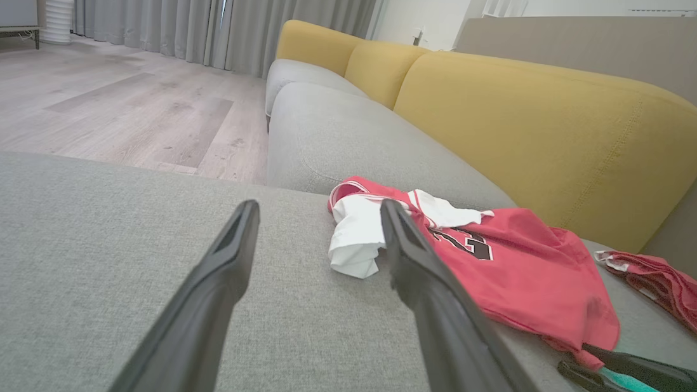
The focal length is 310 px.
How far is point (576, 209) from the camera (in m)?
0.674
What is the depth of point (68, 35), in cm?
240.4
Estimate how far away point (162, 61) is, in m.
2.776
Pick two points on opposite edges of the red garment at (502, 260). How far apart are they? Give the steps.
Actual size ≈ 31.1 cm
Opposite edges: (348, 178), (618, 321)
Apparent size = √((618 - 348)² + (321 - 178)²) = 306 px
